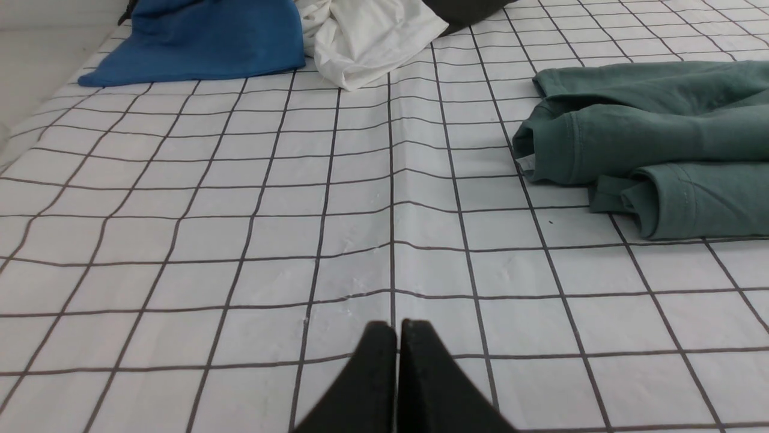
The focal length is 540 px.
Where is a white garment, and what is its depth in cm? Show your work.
Position in the image: (372, 33)
Endpoints: (304, 45), (427, 45)
Span in pixels = 427 - 304 = 123 px
Real span ≈ 12.7 cm
Distance = focal length × real span / span in pixels = 540 × 12.7 / 123 = 55.8 cm
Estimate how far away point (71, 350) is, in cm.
28.6
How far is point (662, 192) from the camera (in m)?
0.306
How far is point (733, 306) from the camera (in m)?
0.287
